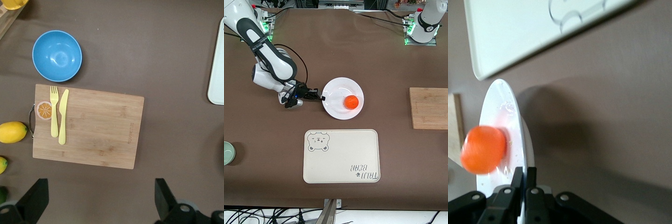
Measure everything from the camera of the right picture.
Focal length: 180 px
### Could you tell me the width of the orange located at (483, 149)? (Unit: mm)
57 mm.

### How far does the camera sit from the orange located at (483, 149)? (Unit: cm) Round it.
23 cm.

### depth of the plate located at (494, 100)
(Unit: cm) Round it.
26 cm.

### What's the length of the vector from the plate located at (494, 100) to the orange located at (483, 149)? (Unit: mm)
70 mm.

